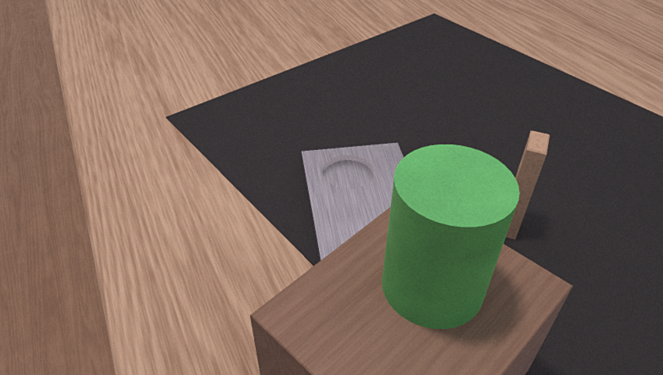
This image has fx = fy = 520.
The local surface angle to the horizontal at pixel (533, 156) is 90°.
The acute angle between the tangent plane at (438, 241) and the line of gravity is 0°.
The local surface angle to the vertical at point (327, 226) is 90°.
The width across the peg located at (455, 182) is 1.6 inches.
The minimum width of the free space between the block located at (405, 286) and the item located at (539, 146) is 2.7 inches.
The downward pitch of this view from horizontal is 42°.
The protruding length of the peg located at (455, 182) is 2.2 inches.
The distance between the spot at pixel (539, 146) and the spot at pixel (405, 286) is 5.5 inches.
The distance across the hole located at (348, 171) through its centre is 1.4 inches.
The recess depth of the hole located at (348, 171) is 0.2 inches.
